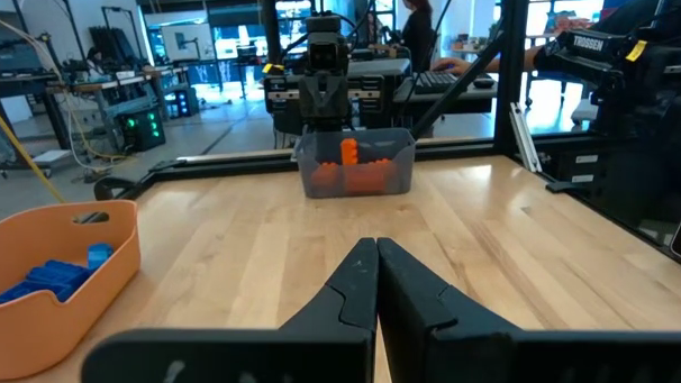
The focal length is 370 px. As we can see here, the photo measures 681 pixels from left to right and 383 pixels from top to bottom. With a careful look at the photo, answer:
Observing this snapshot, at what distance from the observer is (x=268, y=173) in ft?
2.427

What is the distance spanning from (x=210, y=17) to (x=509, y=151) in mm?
4498

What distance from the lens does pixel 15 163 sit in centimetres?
375.7

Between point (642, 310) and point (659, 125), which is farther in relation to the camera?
point (659, 125)

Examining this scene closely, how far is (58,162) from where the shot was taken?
12.518ft

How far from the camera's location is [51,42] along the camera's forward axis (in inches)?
138.07

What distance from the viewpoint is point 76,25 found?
142.38 inches

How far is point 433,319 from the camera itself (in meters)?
0.061

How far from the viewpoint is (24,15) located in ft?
11.020

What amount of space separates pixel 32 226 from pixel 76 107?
4232 mm

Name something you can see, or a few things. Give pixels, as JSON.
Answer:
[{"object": "seated person", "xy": [416, 25]}]

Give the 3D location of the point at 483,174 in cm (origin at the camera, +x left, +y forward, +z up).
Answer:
(-25.9, 65.8, 3.0)

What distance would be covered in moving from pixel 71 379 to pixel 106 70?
14.152 ft

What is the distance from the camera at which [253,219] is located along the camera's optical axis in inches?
21.56

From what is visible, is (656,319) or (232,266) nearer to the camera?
(656,319)

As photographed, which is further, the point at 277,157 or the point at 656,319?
the point at 277,157

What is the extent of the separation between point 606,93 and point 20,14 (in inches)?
177.81

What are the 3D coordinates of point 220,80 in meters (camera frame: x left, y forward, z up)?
(1.509, 4.600, 1.400)
